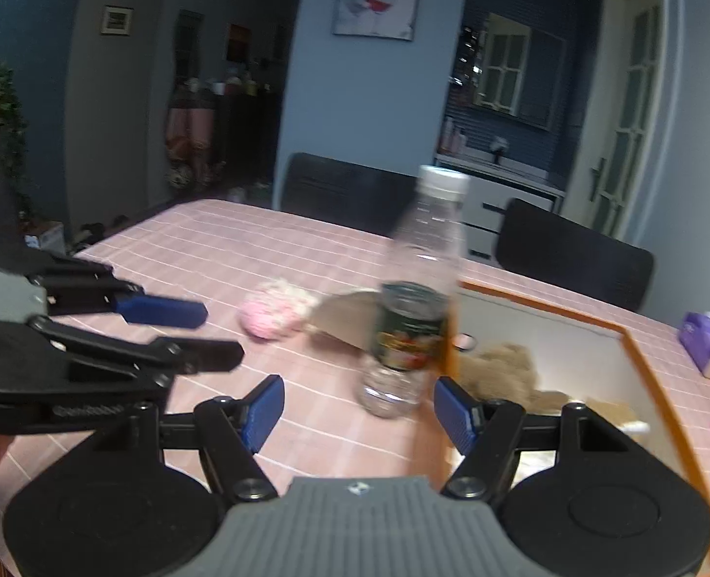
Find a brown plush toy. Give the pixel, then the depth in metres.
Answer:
(503, 366), 0.263 metres

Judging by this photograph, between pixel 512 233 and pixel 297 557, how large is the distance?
2.827ft

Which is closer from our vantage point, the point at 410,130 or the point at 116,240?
the point at 116,240

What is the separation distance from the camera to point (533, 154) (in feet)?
7.306

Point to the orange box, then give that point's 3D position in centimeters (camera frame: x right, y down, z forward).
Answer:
(629, 343), at (29.3, 5.7, 30.7)

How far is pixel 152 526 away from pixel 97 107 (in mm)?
2721

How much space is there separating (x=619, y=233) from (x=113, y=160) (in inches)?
117.64

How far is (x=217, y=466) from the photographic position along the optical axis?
0.200 feet

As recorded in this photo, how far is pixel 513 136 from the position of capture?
2.215 m

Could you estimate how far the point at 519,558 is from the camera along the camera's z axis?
3.4cm

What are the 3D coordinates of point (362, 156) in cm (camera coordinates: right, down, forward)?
(3.9, -76.0, 201.2)

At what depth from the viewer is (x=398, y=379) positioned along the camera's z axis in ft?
1.037

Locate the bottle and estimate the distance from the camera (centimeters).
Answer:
(417, 308), 28.1 centimeters

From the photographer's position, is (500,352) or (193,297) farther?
(193,297)

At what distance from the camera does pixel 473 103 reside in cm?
217.7

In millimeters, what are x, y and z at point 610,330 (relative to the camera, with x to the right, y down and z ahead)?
(284, 46, 333)

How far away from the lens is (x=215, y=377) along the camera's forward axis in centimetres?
34.5

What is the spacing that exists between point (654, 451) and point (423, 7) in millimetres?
2134

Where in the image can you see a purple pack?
(707,338)

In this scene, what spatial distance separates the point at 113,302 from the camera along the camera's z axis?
0.553 ft

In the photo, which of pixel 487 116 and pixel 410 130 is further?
pixel 487 116
